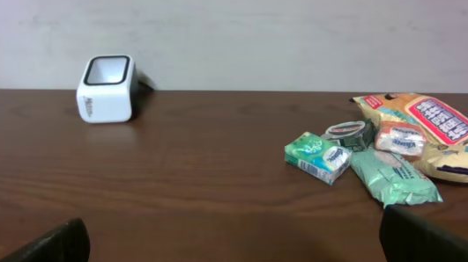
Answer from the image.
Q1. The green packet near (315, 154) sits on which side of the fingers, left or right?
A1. right

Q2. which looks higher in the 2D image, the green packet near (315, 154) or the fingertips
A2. the green packet near (315, 154)

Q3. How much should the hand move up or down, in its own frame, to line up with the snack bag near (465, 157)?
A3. down 3.5in

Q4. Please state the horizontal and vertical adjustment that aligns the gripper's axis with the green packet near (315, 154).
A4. right 4.4in / down 4.2in

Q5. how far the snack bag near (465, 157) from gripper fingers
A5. 14.0in

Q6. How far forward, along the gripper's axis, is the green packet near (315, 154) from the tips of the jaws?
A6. 10.1in

